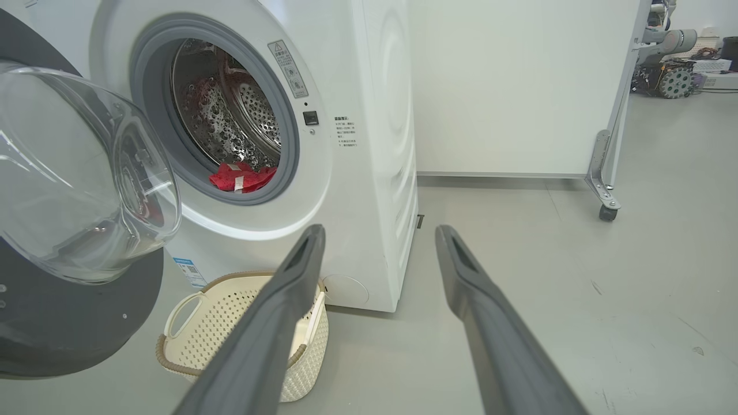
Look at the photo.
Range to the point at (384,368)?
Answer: Maybe 21.8 in.
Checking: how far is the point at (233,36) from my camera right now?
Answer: Depth: 15.2 in.
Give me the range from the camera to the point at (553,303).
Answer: 24.7 in from the camera.
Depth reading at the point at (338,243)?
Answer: Looks like 21.3 in.
